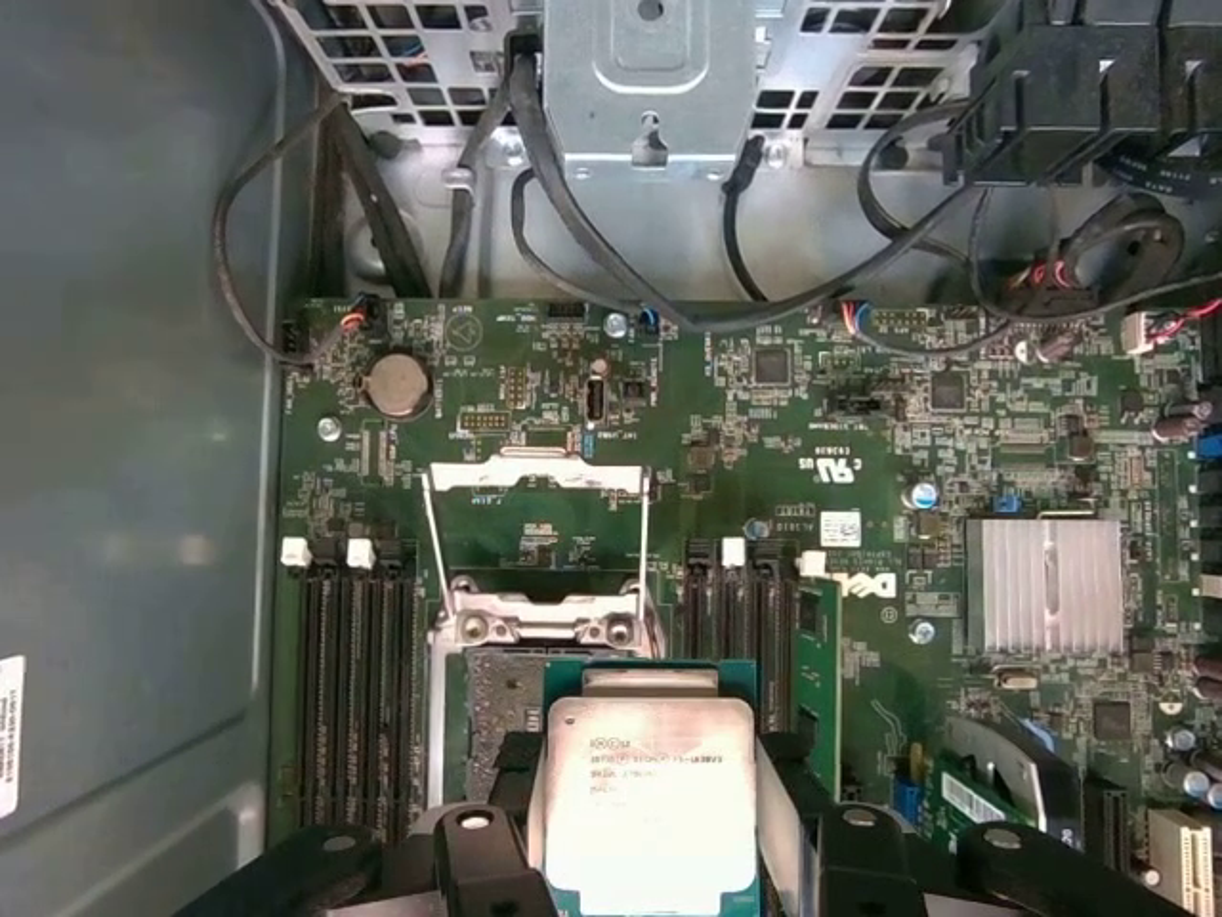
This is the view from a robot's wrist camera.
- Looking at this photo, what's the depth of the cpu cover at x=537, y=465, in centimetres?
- About 24.6 cm.
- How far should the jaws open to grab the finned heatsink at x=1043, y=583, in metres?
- roughly 0.047 m
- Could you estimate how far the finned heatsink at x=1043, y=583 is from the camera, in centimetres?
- Roughly 23.3 cm from the viewpoint.
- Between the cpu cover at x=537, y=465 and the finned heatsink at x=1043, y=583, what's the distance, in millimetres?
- About 162 mm apart.
